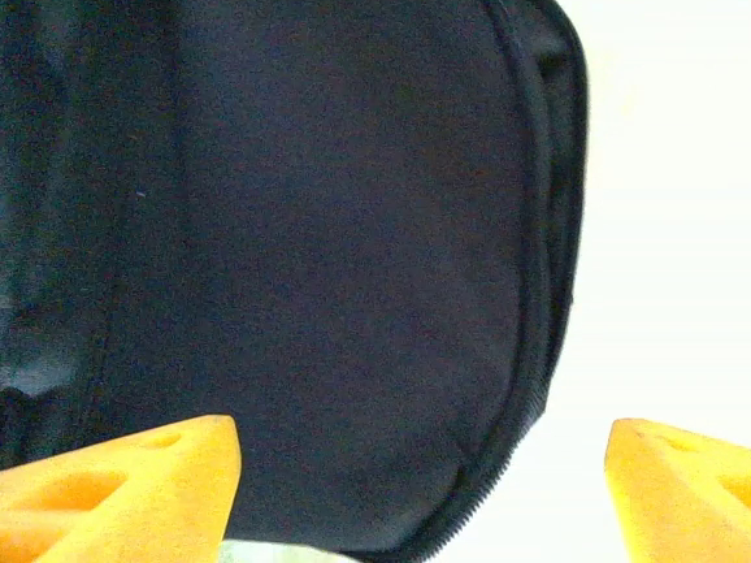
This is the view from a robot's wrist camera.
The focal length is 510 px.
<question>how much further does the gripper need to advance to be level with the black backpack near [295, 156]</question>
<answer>Approx. 10.9 cm.</answer>
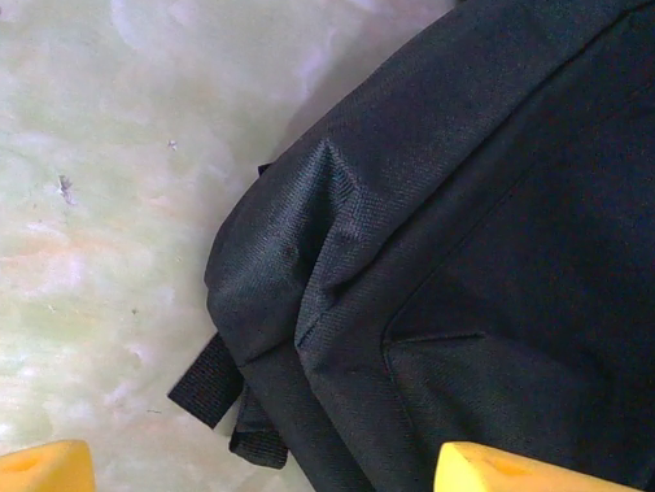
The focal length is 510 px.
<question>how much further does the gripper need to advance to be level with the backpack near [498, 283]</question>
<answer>Approx. 12.1 cm.</answer>
